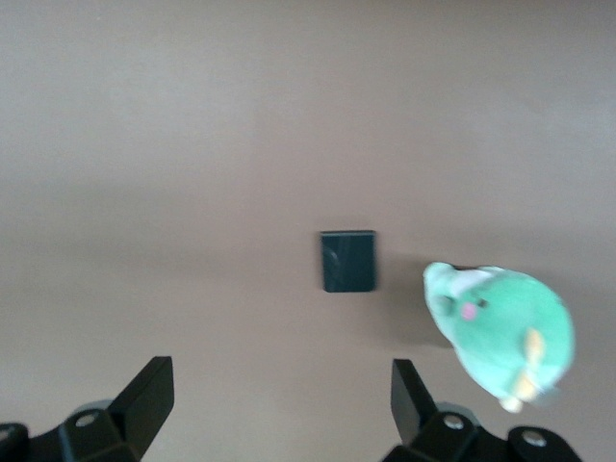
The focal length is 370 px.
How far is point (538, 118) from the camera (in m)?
0.448
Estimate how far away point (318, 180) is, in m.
0.494
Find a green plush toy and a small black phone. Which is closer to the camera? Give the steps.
Green plush toy: at (500, 333), depth ~ 33.4 cm
Small black phone: at (348, 260), depth ~ 51.1 cm
Depths: 33.4 < 51.1
Closer to the camera: green plush toy
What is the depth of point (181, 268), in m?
0.544
